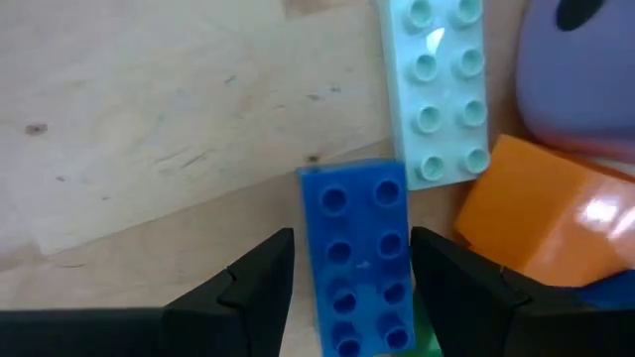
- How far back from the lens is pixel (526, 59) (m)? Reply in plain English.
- From the lens, pixel (526, 59) is about 0.107 meters away.
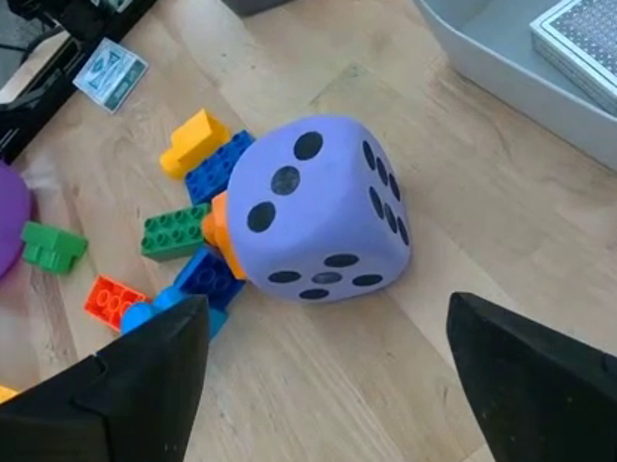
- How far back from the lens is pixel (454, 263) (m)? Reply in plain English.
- From the lens, pixel (454, 263) is about 0.270 meters away.
